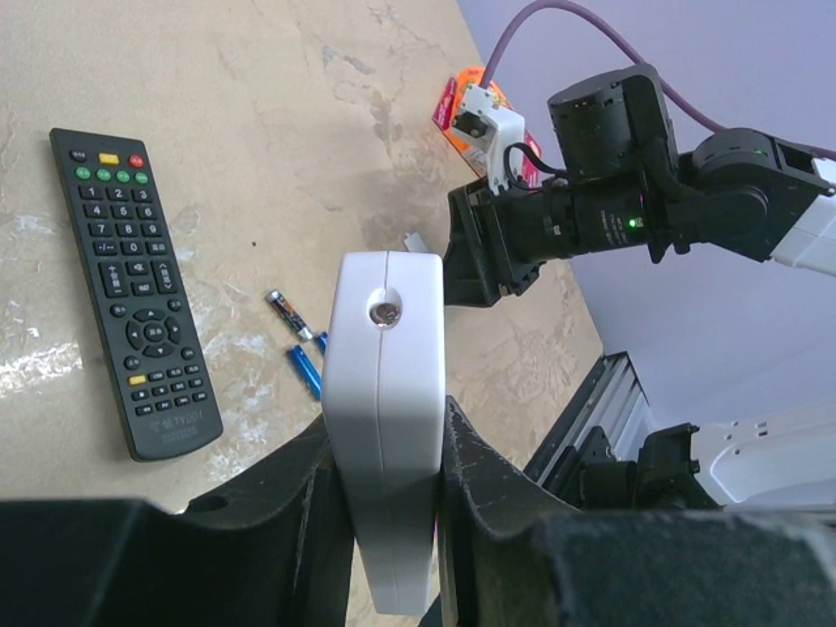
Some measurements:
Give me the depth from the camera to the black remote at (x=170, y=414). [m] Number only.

0.262

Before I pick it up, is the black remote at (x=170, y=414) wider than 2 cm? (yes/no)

yes

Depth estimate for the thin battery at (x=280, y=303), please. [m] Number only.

0.351

